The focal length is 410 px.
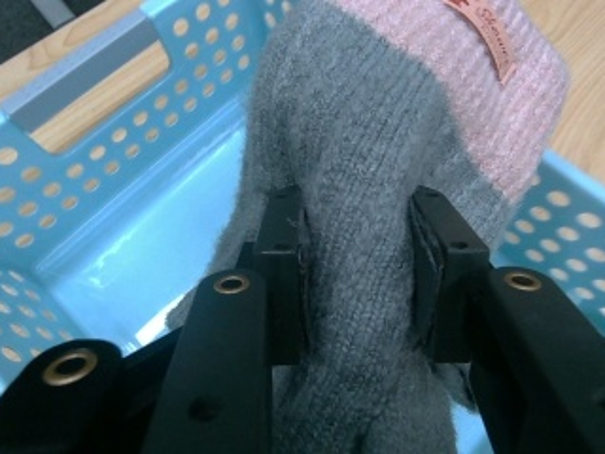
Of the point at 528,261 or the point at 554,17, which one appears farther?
the point at 554,17

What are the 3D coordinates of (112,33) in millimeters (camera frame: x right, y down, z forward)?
(-89, -91, 197)

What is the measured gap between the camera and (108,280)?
0.243 meters

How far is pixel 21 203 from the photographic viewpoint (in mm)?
212

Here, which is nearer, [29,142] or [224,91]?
[29,142]

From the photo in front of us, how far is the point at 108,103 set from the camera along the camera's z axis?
0.283 metres

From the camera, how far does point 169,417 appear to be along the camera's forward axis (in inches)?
1.93

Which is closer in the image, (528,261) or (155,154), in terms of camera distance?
(528,261)

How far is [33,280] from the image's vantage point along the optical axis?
236 millimetres

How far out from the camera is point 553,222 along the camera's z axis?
18.3 centimetres

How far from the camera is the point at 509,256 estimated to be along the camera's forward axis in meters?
0.226

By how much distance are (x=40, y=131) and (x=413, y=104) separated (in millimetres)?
265

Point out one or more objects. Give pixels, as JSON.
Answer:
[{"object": "cuff", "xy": [484, 36]}]

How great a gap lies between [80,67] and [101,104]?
3.73 inches

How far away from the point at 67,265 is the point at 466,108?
0.234 m

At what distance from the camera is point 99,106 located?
28.2 cm

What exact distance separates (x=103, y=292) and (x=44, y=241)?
0.137 feet

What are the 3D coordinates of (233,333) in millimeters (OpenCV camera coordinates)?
(-10, 16, 62)
